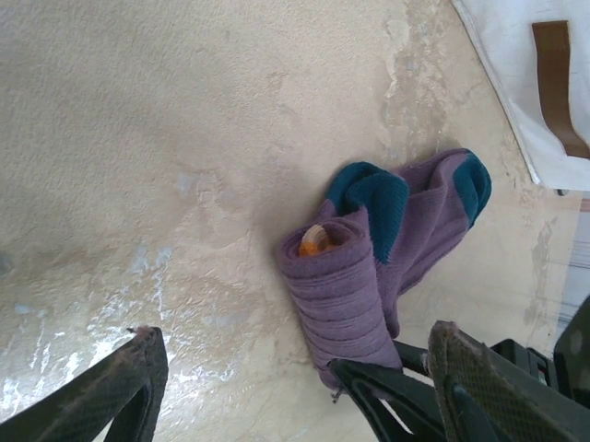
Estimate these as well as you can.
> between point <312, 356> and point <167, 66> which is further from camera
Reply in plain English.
Between point <312, 356> and point <167, 66>, the object deeper in the scene is point <312, 356>.
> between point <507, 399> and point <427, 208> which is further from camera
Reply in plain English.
Between point <507, 399> and point <427, 208>, the object deeper in the scene is point <427, 208>.
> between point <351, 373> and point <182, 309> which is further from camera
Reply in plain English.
Between point <351, 373> and point <182, 309>, the object deeper in the scene is point <351, 373>.
